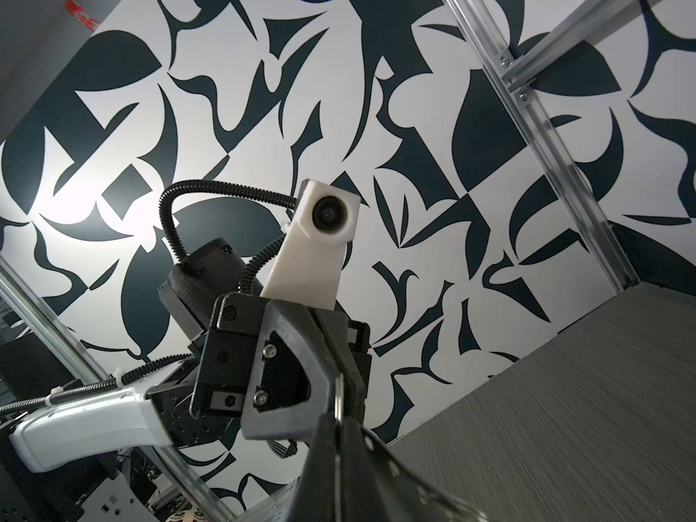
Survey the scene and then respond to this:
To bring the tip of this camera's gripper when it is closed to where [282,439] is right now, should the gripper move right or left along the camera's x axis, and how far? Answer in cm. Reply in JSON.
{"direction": "left", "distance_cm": 2.6}

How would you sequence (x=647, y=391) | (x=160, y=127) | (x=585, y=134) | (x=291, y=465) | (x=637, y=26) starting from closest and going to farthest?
(x=637, y=26) < (x=647, y=391) < (x=585, y=134) < (x=160, y=127) < (x=291, y=465)

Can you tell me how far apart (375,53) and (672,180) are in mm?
474

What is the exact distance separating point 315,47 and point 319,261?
0.50 m

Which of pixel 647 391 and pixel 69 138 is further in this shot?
pixel 69 138

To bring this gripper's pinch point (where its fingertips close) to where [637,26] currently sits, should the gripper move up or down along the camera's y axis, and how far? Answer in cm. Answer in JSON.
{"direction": "up", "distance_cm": 28.6}

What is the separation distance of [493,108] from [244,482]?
3.148 ft

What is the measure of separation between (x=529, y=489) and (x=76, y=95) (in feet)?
3.16

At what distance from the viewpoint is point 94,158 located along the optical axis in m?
0.58

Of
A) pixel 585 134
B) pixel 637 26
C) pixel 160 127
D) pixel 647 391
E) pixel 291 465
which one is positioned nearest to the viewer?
pixel 637 26

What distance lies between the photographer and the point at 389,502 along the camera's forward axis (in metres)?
0.07

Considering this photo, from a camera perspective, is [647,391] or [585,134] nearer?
[647,391]

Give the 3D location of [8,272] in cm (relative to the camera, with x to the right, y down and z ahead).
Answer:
(-74.8, 2.4, 63.3)

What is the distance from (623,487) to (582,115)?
1.505 feet

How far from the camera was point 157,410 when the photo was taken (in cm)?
25.2

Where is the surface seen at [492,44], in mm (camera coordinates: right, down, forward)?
(245, -344, 501)

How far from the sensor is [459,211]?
576 mm

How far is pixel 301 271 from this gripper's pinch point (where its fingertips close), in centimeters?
10.5

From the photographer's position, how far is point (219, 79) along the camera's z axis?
546 mm

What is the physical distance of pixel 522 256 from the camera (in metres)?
0.58

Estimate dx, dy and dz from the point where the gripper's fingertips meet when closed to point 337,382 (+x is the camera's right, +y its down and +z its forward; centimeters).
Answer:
(-0.2, -1.2, 0.6)

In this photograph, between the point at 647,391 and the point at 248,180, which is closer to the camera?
the point at 647,391

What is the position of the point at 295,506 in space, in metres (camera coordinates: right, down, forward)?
(-0.011, 0.048, 0.060)

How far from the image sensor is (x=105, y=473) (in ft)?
1.14

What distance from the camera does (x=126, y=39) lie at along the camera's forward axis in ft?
1.76

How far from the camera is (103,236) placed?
2.004 ft

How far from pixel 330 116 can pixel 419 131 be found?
6.64 inches
